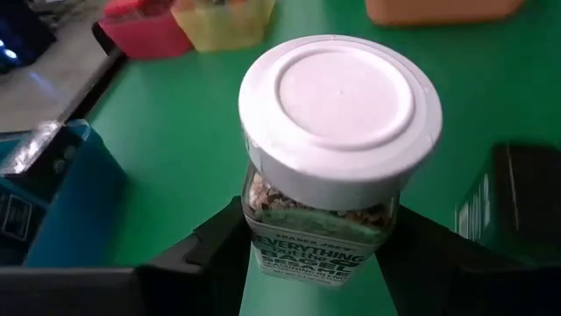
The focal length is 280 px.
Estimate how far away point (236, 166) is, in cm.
29.4
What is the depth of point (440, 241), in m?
0.068
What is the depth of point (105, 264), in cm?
25.4
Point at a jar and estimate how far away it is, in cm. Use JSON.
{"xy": [342, 113], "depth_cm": 6.1}
